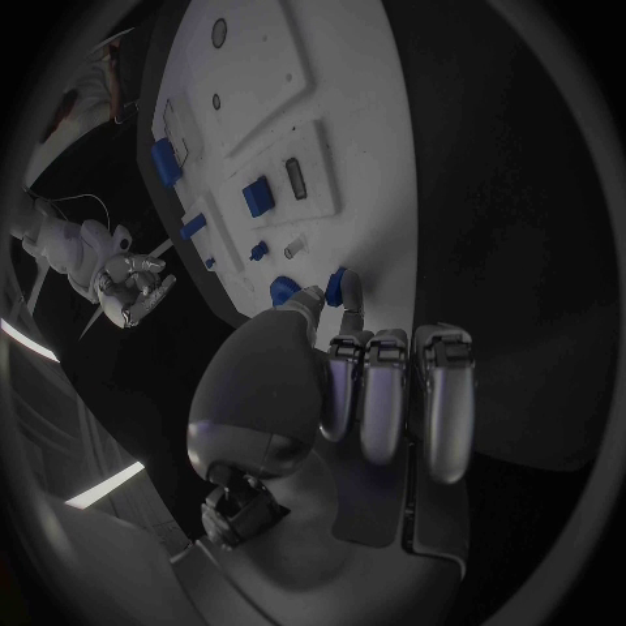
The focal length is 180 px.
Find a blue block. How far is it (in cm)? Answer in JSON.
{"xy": [260, 198], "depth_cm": 12.9}
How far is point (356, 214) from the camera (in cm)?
11.4
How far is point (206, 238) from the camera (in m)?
0.263
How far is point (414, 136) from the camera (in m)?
0.069
